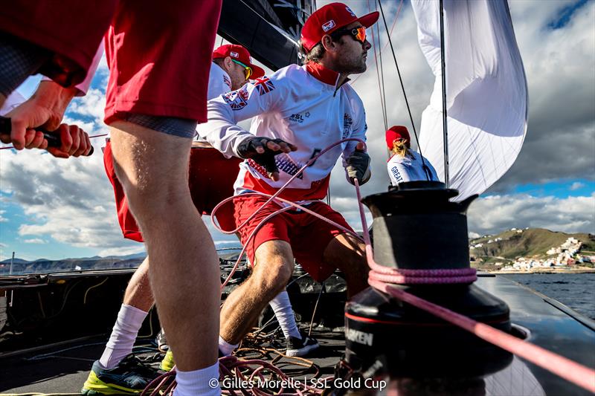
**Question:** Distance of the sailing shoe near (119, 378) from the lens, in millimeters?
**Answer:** 1507 mm.

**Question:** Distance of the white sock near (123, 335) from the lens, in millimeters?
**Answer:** 1557 mm.

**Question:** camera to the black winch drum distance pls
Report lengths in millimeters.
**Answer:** 860 mm.

